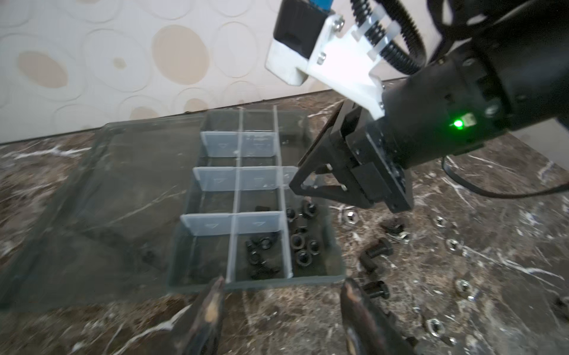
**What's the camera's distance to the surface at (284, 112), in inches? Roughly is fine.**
The surface at (284, 112) has a depth from the camera of 16 inches.

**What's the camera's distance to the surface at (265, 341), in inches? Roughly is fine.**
The surface at (265, 341) has a depth from the camera of 9 inches.

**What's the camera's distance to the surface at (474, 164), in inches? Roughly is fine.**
The surface at (474, 164) has a depth from the camera of 16 inches.

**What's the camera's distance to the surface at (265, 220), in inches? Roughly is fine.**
The surface at (265, 220) has a depth from the camera of 11 inches.

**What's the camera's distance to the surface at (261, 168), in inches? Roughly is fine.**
The surface at (261, 168) has a depth from the camera of 12 inches.

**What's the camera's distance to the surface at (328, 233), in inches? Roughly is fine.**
The surface at (328, 233) has a depth from the camera of 10 inches.

